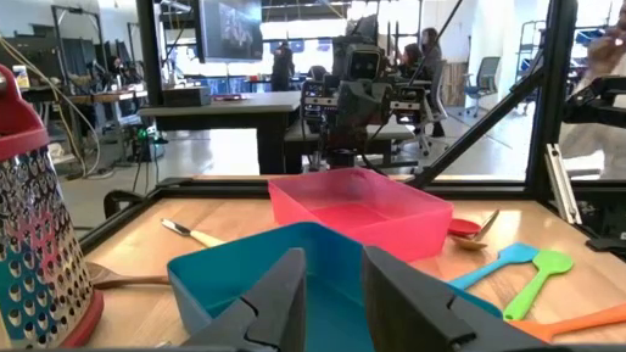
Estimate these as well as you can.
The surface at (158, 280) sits 0.46 m from the camera.
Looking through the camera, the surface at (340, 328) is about 0.38 m away.
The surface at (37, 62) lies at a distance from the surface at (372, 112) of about 4.99 m.
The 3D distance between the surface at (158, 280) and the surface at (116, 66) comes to 4.98 m.
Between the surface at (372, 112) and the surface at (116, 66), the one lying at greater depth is the surface at (116, 66).
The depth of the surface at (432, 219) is 0.50 m.
